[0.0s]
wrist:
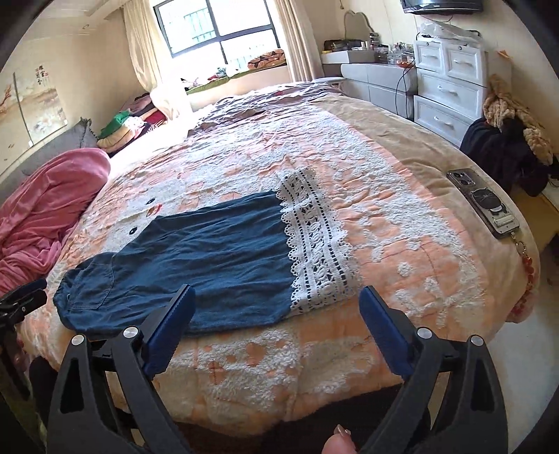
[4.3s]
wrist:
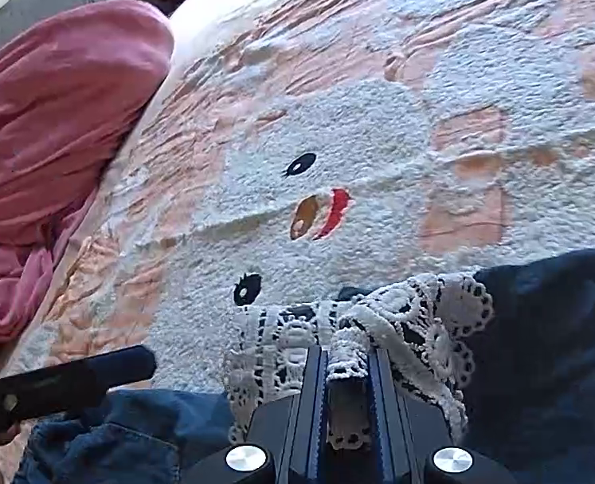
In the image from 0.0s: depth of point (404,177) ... 11.5 inches
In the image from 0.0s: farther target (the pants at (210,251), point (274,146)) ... point (274,146)
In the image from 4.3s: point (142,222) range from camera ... 22.1 inches
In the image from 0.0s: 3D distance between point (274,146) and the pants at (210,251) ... 12.7 inches
